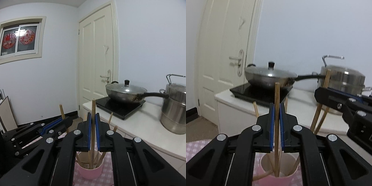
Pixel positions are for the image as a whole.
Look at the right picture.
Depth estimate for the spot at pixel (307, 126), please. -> It's 42.5 cm away.
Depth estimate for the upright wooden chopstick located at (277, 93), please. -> It's 12.0 cm away.
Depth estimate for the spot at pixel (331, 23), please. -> It's 68.1 cm away.
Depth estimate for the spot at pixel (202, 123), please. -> It's 127.5 cm away.
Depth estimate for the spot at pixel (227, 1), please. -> It's 83.8 cm away.
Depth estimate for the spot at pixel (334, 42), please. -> It's 71.9 cm away.
